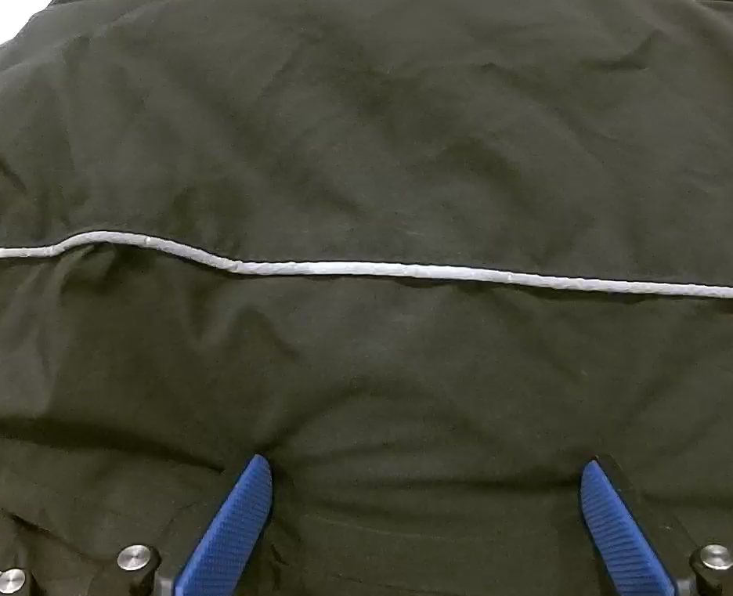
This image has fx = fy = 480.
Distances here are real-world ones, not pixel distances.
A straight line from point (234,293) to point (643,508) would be 11.1 cm long.
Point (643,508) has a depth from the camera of 7.9 cm.
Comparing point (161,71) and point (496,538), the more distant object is point (161,71).
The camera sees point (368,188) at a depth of 12.7 cm.
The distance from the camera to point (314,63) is 13.7 cm.
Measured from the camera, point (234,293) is 12.5 cm away.
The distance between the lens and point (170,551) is 7.4 cm.
